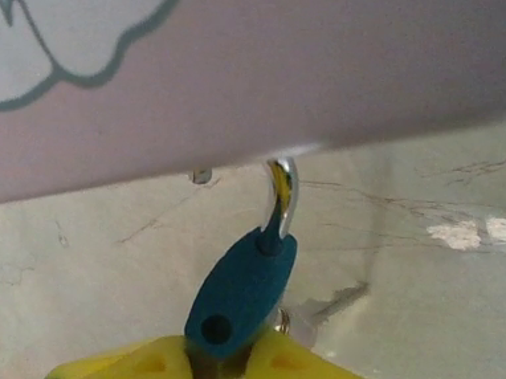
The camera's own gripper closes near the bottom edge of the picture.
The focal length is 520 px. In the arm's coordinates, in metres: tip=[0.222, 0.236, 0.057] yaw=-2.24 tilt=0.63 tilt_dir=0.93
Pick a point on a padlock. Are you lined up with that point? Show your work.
Padlock: at (241, 297)
Going straight down, the gripper lands at: (332, 236)
Error right in the picture: about 0.002 m
Error up in the picture: about 0.013 m (as if seen from straight overhead; perspective puts the point's pixel below the landing spot)
Picture right, in the arm's axes = (cos(yaw), sin(yaw)) = (cos(-2.24), sin(-2.24)) = (-0.620, -0.784)
Picture up, in the arm's axes = (-sin(yaw), cos(yaw)) = (0.784, -0.620)
Move = error right * picture right + error up * picture up = 0.002 * (-0.620, -0.784) + 0.013 * (0.784, -0.620) = (0.009, -0.010) m
New position = tip + move = (0.222, 0.236) + (0.009, -0.010) = (0.231, 0.226) m
Length of the move = sqrt(0.009^2 + (-0.010)^2) = 0.013 m
Lined up (within 0.02 m)? 0.013 < 0.02, so yes
